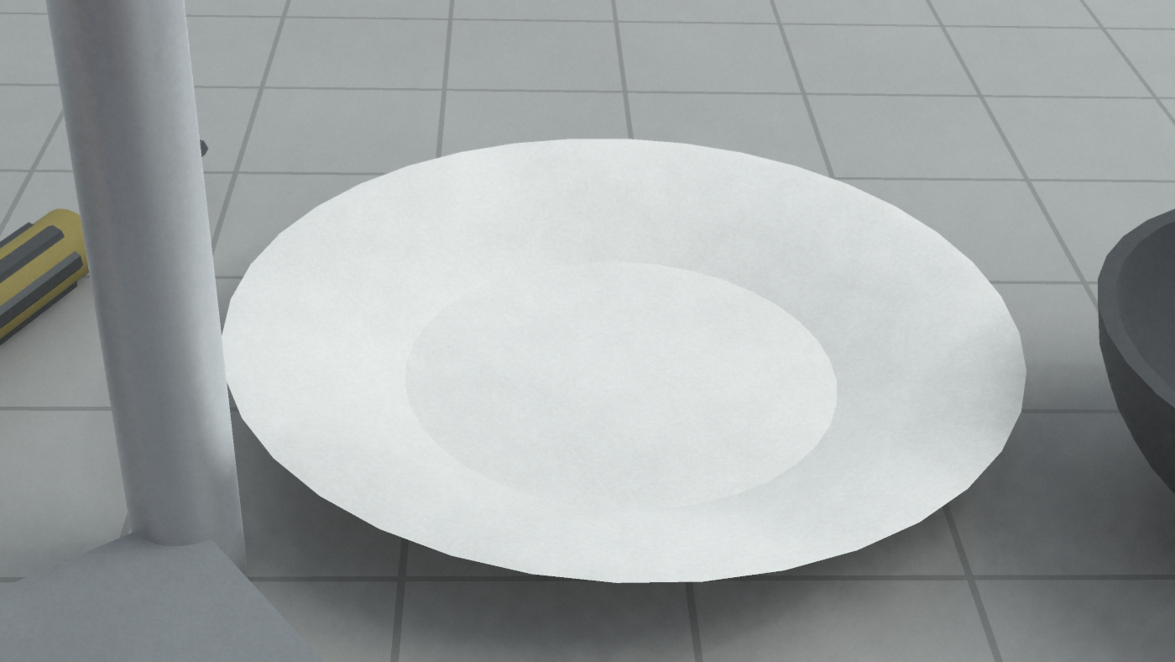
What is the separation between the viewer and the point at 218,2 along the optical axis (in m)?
0.455

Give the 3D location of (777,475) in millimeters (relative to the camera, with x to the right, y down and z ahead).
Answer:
(32, 25, 277)

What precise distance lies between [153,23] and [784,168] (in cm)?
17.1

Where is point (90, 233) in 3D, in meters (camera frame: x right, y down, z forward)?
(-0.067, -0.013, 0.219)

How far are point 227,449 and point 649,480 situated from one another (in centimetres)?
7.2

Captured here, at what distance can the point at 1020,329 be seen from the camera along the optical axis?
32.5cm

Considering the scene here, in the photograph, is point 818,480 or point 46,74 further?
point 46,74

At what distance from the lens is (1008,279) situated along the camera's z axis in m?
0.342

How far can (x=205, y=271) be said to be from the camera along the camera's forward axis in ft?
0.743

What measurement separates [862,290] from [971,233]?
5.3 cm

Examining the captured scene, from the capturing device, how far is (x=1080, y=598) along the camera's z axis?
26.0 centimetres

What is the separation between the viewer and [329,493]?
0.250m

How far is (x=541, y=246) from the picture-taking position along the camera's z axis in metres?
0.334

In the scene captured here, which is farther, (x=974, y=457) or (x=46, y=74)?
(x=46, y=74)

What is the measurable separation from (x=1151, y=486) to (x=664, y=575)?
99mm

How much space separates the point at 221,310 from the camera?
1.058 ft

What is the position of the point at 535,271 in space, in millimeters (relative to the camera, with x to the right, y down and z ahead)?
(-10, -12, 331)

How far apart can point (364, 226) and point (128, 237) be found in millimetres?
109

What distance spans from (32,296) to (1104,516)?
0.653 ft

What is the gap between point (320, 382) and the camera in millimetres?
283
